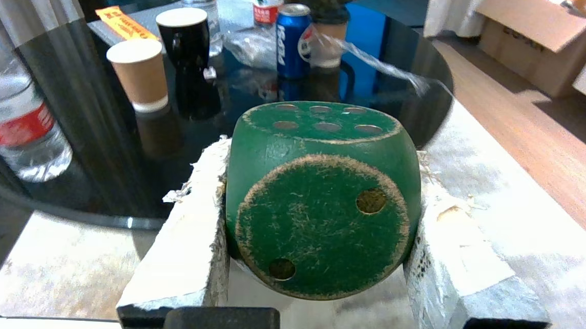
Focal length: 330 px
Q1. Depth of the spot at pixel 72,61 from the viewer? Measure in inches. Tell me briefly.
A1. The z-distance from the camera to the spot at pixel 72,61 is 26.9 inches.

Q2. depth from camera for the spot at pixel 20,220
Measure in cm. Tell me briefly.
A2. The spot at pixel 20,220 appears at a camera distance of 90.8 centimeters.

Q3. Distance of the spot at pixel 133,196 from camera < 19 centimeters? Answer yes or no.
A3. No.

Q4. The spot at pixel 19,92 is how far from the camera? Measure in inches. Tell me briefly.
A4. The spot at pixel 19,92 has a depth from the camera of 14.0 inches.

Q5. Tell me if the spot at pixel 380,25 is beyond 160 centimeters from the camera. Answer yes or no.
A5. No.

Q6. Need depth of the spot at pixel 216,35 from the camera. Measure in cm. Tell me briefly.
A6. The camera is separated from the spot at pixel 216,35 by 69.7 centimeters.

